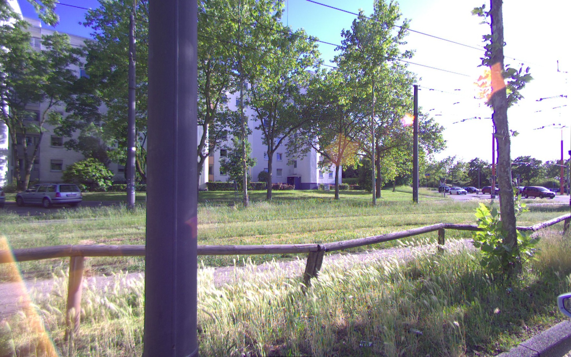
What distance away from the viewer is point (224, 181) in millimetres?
41588

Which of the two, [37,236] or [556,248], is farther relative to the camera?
[37,236]

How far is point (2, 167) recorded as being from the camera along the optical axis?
29379 millimetres

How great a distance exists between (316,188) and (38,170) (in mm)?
35342

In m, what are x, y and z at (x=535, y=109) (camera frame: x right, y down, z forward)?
(16.33, -4.52, 19.33)

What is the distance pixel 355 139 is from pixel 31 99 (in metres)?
34.1

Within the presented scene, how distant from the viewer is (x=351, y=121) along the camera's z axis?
100 feet

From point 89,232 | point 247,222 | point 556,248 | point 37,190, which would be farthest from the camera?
point 37,190

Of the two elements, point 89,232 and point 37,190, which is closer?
point 89,232

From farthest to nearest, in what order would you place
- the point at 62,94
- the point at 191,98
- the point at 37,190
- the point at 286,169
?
the point at 286,169 > the point at 62,94 > the point at 37,190 > the point at 191,98

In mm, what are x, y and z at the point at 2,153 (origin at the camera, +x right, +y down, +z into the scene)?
(-28602, -2671, 29347)

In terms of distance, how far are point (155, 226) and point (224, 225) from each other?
225cm

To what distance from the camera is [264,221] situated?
10.2 meters

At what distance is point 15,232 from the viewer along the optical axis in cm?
766

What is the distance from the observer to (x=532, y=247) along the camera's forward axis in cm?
512

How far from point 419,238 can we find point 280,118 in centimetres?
2261

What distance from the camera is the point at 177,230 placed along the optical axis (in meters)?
7.76

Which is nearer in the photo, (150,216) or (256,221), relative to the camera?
(256,221)

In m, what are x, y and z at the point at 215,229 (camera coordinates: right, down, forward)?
(-2.01, 1.30, 8.14)

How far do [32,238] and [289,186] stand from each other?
138 feet

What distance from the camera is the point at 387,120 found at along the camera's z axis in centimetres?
2917

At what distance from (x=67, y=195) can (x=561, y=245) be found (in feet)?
72.6

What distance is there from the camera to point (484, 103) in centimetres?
460
